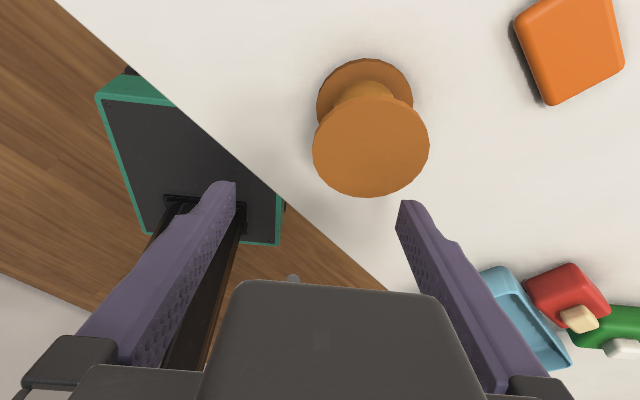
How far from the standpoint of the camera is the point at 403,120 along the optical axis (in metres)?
0.150

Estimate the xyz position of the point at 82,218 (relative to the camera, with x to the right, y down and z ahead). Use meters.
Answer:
(-0.911, 0.071, 1.300)

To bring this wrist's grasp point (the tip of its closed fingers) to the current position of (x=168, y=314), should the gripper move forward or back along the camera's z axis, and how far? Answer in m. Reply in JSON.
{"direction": "back", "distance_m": 0.077}

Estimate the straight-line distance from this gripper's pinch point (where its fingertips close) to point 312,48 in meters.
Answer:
0.084

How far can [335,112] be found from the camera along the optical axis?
149mm

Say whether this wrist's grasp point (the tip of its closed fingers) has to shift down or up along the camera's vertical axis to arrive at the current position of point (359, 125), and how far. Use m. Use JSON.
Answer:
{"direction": "up", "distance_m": 0.036}

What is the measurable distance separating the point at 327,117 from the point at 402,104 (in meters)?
0.033

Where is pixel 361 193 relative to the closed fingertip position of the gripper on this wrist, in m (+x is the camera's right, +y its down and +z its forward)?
(0.023, -0.006, 0.011)

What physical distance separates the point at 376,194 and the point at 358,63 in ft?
0.229

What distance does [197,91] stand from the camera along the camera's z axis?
0.197 metres

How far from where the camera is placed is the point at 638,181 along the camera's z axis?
0.230m

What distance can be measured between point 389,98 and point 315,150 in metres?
0.041

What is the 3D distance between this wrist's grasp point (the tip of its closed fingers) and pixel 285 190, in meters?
0.081

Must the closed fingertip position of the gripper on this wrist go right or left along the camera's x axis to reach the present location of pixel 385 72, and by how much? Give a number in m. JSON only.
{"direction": "right", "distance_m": 0.036}

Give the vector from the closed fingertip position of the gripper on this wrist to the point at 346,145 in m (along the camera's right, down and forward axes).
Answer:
(0.014, -0.029, -0.009)

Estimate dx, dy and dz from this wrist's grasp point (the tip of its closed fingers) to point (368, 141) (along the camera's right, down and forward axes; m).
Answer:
(0.024, -0.030, -0.011)

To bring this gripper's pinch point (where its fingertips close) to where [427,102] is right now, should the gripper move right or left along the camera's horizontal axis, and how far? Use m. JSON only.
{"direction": "right", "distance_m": 0.064}

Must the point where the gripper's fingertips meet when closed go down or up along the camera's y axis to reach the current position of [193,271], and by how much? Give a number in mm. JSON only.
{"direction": "down", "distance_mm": 20}

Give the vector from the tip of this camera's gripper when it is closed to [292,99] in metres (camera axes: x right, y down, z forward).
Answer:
(-0.015, -0.062, 0.030)

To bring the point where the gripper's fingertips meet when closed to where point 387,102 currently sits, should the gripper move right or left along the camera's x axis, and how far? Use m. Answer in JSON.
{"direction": "right", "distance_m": 0.030}
